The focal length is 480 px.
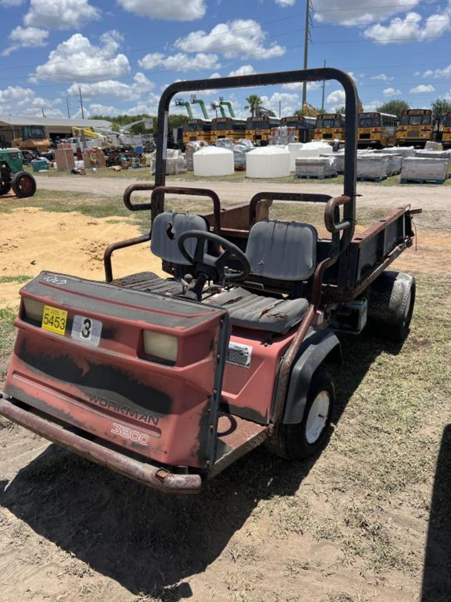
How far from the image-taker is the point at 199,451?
199cm

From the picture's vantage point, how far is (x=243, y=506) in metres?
2.51

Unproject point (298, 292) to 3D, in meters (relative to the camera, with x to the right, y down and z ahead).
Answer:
(0.49, -0.06, 3.26)

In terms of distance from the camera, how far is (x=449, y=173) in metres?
18.0

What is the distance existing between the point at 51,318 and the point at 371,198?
1193cm

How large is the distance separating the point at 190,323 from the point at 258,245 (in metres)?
1.46

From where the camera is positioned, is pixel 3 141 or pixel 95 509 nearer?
pixel 95 509

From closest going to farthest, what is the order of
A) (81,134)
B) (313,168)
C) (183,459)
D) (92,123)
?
(183,459) → (313,168) → (81,134) → (92,123)

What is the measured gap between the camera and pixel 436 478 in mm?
2678

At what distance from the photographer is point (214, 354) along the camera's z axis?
201 centimetres

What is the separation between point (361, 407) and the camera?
11.1ft

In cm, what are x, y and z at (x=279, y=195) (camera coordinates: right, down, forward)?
(39, -76, 346)

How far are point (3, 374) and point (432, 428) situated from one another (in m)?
3.22

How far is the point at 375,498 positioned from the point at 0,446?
2254mm

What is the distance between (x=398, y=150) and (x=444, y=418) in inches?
735

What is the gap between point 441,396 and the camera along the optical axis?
137 inches

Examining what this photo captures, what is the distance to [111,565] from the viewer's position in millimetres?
2162

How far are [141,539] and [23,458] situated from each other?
40.8 inches

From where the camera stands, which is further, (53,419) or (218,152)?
(218,152)

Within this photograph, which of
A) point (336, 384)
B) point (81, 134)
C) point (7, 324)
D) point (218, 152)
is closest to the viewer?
point (336, 384)

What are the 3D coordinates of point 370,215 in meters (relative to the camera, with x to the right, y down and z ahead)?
(3.17, -1.86, 10.55)

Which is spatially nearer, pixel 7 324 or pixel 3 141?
pixel 7 324

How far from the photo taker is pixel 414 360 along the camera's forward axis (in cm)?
401
